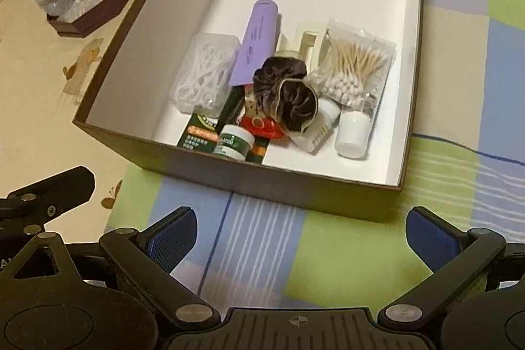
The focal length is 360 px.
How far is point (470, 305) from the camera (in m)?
0.055
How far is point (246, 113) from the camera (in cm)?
32.6
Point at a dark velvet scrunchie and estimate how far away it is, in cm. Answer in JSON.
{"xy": [285, 95], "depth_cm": 28.2}
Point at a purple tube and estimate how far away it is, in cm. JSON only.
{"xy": [255, 41], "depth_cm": 35.4}
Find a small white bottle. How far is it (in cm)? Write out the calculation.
Position in the image: (352, 134)
Opposite edges: (348, 158), (358, 111)
Span in the image = sqrt((358 - 348)^2 + (158 - 111)^2) = 48 px
Physical span: about 4.3 cm
Distance from the camera = focal length * physical span / span in the image = 360 * 4.3 / 48 = 32.2 cm
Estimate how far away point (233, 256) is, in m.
0.298
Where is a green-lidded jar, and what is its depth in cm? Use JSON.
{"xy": [233, 146], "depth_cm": 31.2}
